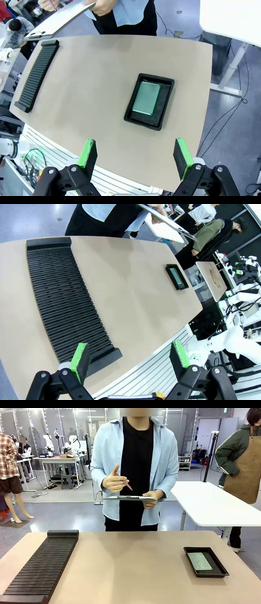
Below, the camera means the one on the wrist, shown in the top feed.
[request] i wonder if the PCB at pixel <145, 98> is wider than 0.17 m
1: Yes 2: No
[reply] 2
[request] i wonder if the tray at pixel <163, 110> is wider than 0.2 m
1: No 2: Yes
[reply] 1
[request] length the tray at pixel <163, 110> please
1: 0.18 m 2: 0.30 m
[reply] 1
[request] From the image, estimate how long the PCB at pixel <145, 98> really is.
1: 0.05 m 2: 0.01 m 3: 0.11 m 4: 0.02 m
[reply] 3
